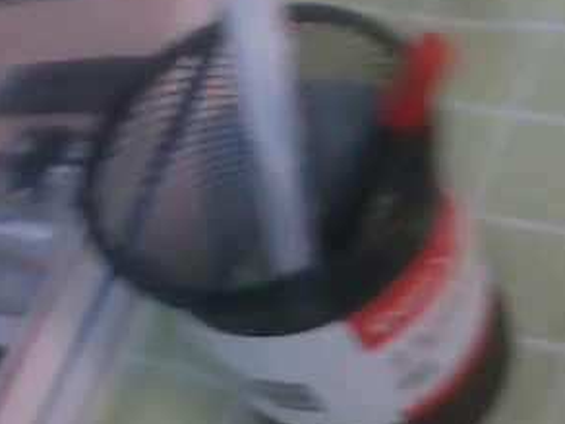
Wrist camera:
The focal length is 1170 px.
<question>Find the red-capped pen and give the pixel.</question>
<answer>403,101</answer>
